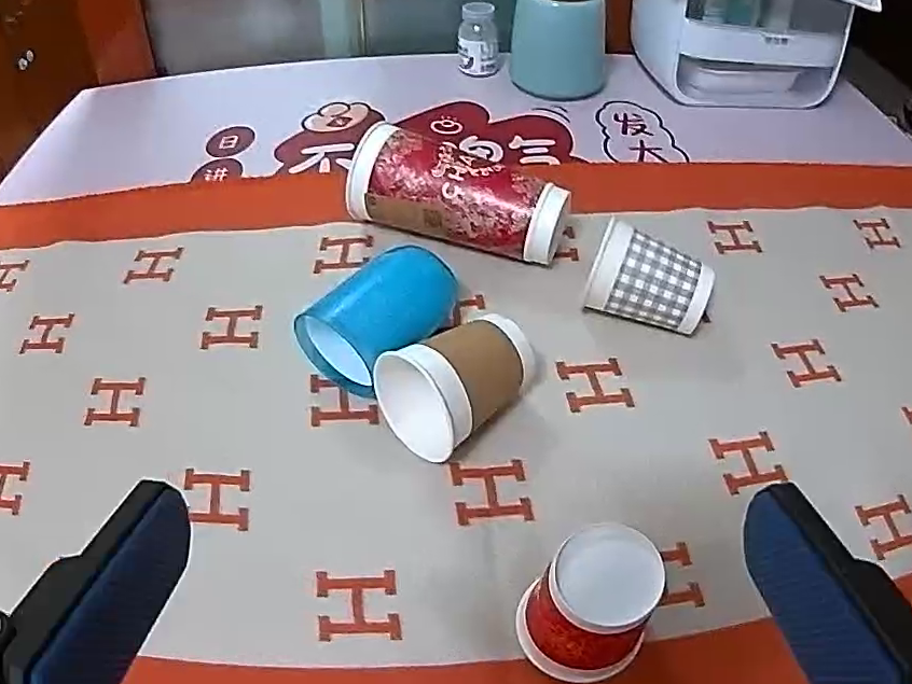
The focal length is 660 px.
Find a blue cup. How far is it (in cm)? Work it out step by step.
Position in the image: (399, 297)
Opposite edges: (319, 373), (432, 254)
Size in the image = √((432 − 319)² + (373 − 254)²) = 164 px
Physical size ≈ 11.3 cm
Distance from the camera = focal length × physical size ÷ size in the image = 660 × 11.3 ÷ 164 = 45.5 cm
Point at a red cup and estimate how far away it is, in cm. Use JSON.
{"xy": [584, 614], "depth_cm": 26.3}
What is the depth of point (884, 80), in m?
2.459
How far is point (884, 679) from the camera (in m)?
0.062
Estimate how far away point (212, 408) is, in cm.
42.8
